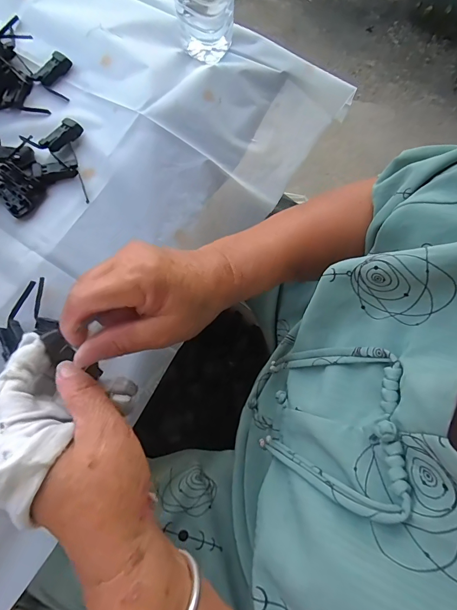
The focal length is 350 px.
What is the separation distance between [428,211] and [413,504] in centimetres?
16.8

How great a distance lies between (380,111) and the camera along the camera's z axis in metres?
1.04

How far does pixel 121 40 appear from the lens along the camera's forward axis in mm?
386

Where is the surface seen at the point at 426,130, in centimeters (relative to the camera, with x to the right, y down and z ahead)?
(64.4, -57.2, 105.8)

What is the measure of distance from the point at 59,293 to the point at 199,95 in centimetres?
27.1

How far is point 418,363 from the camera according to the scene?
203 mm

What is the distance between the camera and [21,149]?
0.36 meters

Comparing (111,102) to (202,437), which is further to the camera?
(202,437)

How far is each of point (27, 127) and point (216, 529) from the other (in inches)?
18.26

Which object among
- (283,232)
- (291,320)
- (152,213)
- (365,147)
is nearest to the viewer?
(283,232)

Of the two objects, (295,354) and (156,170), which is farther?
(156,170)

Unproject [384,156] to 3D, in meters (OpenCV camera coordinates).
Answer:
(0.482, -0.467, 1.020)

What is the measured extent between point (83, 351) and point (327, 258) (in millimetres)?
203

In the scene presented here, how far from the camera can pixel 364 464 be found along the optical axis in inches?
8.43

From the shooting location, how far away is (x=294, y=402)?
0.28 m

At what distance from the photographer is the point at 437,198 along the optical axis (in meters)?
0.23

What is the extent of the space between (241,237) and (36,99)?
0.32 meters

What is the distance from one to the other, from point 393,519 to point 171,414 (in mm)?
356

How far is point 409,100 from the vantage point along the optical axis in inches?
41.75

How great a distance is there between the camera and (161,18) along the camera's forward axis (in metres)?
0.41

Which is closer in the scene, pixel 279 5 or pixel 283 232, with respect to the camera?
pixel 283 232

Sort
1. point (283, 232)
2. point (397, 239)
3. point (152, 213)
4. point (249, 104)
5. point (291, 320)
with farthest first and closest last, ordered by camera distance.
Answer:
point (291, 320)
point (249, 104)
point (152, 213)
point (283, 232)
point (397, 239)

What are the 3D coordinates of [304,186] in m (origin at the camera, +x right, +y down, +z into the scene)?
(0.210, -0.336, 0.929)
